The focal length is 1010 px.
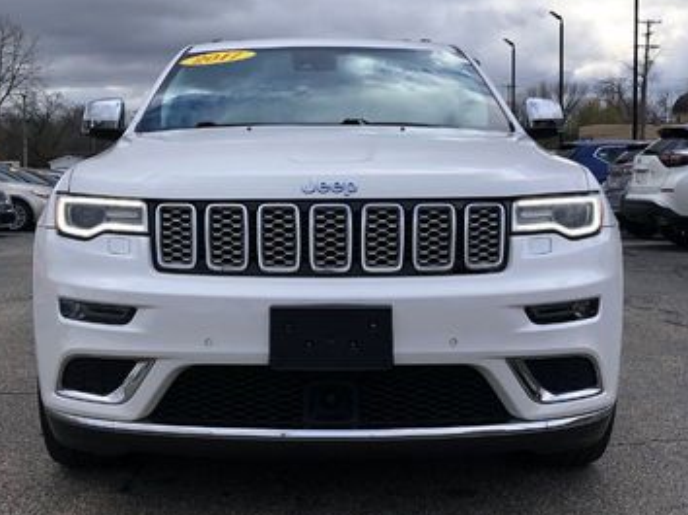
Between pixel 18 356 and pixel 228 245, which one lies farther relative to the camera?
pixel 18 356

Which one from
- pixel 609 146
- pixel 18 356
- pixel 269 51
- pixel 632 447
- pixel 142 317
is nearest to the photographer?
pixel 142 317

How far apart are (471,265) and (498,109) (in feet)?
5.90

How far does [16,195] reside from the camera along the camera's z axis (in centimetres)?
1958

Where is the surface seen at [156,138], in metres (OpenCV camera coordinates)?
(-0.79, -0.50, 4.19)

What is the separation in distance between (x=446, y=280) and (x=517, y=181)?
0.43 m

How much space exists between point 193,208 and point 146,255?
0.69ft

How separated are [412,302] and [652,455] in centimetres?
169

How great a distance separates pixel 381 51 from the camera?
5.20 m

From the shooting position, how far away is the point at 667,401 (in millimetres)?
5118

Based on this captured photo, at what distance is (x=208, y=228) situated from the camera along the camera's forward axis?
3151mm

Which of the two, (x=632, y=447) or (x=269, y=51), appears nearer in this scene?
(x=632, y=447)

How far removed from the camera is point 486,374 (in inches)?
122

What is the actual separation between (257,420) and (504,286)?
0.86 m

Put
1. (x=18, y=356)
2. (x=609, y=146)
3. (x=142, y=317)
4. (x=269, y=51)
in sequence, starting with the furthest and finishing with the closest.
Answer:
(x=609, y=146) → (x=18, y=356) → (x=269, y=51) → (x=142, y=317)

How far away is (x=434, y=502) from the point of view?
3.61m

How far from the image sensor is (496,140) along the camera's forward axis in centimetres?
404

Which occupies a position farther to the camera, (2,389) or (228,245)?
(2,389)

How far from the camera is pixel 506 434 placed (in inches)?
123

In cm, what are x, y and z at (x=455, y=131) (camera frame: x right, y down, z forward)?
(48, -55, 435)

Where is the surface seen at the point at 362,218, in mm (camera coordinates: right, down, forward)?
(57, -122, 3147)

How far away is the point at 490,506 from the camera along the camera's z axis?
141 inches

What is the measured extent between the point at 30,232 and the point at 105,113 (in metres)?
16.8
